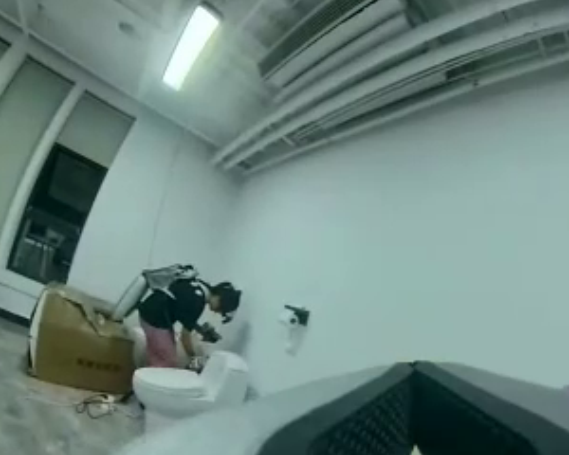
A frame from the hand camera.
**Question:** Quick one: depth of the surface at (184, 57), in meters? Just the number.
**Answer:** 2.24

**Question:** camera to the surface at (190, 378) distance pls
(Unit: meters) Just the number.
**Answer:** 1.97

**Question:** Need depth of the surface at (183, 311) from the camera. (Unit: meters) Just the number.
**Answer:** 2.26

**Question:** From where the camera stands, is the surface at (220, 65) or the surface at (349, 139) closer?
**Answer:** surface at (349, 139)

